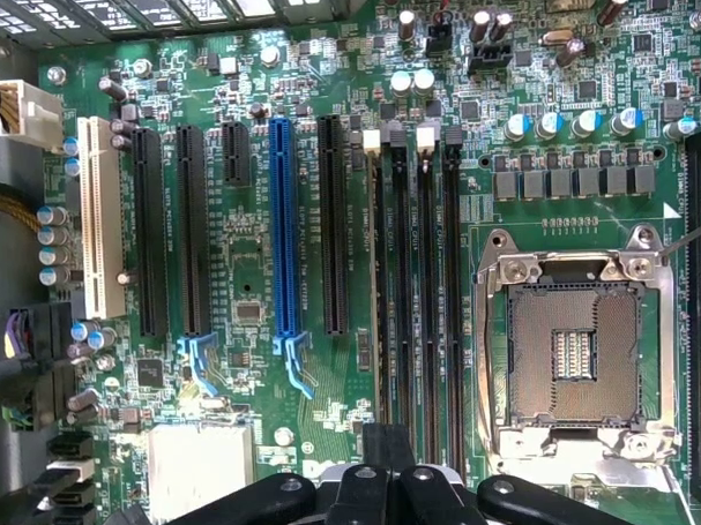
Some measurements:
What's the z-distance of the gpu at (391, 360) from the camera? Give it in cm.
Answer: not in this picture
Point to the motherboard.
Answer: (246, 250)
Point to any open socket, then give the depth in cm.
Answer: (580, 347), 18.3 cm
